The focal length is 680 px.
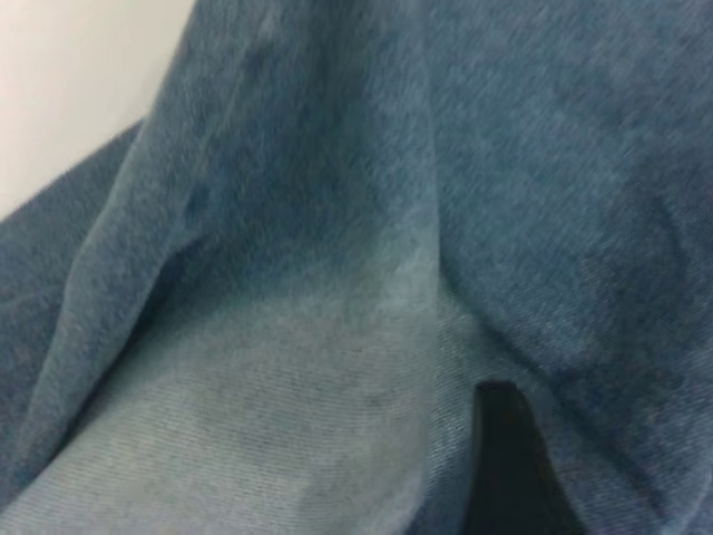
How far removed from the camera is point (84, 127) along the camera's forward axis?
0.652ft

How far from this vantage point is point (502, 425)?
0.11 meters

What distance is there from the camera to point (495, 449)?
0.10 m

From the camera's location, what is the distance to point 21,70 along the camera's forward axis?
20.5cm

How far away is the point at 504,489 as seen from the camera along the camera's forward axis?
89 millimetres

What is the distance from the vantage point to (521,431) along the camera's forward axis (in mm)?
104

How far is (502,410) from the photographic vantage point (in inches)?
4.38

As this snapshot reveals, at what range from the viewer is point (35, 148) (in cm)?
19.6

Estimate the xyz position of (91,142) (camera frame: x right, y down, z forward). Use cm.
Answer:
(-7.8, -3.8, 19.8)

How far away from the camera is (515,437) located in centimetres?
10.3
